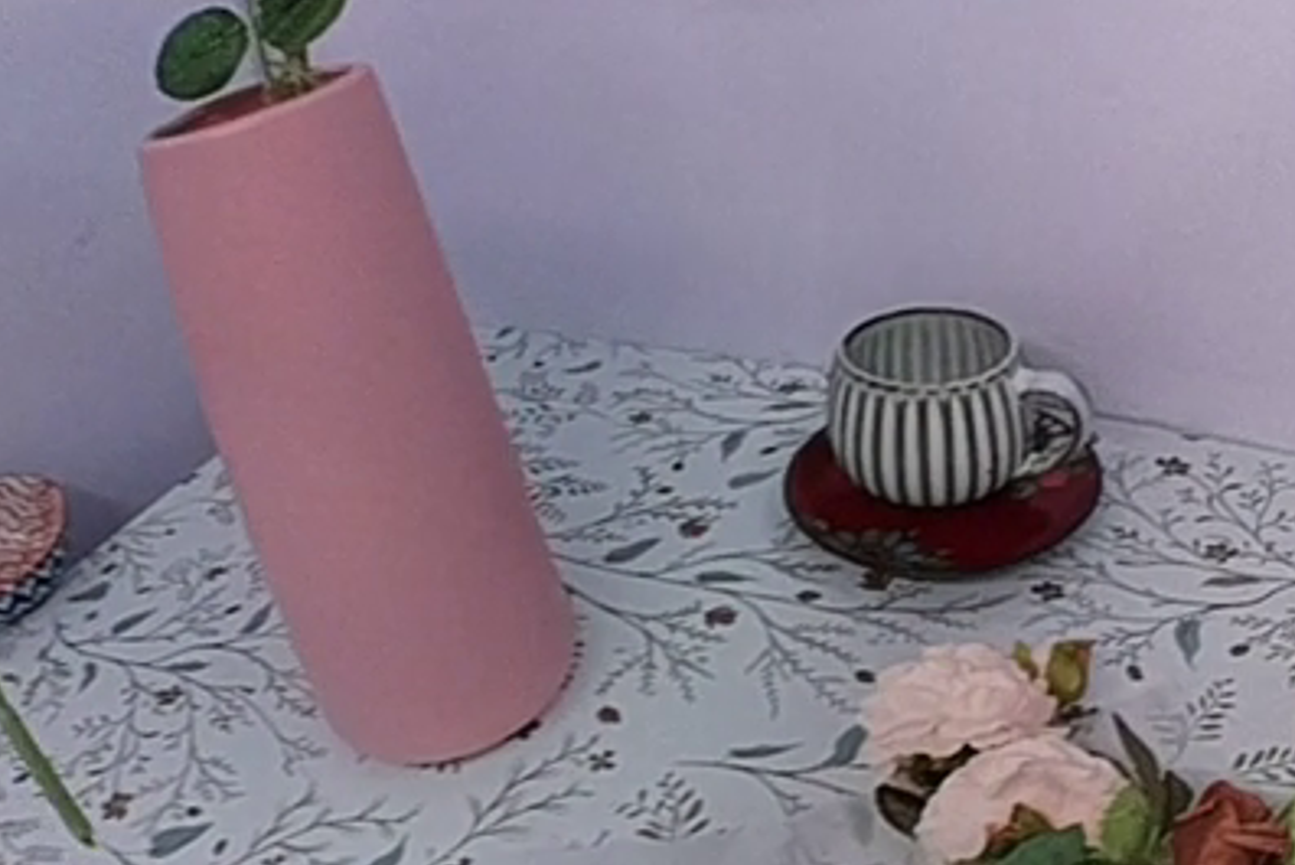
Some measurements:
- If columns are counted from the image's left edge, is the grey striped mug @ <941, 412>'s column number minus the pink vase @ <353, 412>'s negative or positive?
- Positive.
- Suppose the pink vase @ <353, 412> and the grey striped mug @ <941, 412> swapped positions. From the camera's view, which side of the pink vase @ <353, 412> would the grey striped mug @ <941, 412> sit on, right or left?
- Left.
